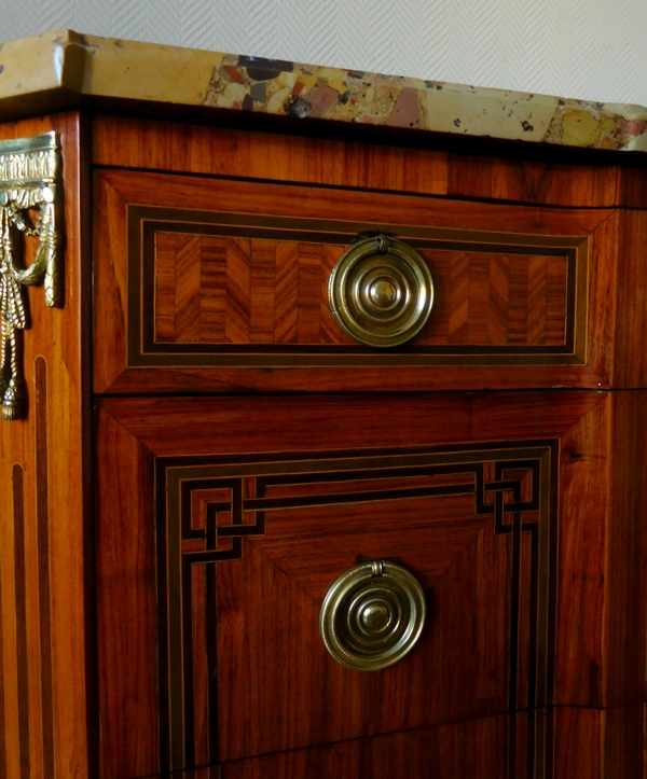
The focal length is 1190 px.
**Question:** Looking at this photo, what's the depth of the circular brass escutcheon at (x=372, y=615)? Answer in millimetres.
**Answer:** Around 720 millimetres.

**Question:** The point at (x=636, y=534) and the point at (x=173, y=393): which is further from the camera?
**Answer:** The point at (x=636, y=534) is further away.

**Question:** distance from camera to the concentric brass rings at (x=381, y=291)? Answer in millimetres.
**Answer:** I'd say 706 millimetres.

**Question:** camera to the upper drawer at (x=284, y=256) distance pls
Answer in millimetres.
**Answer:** It's about 692 millimetres away.

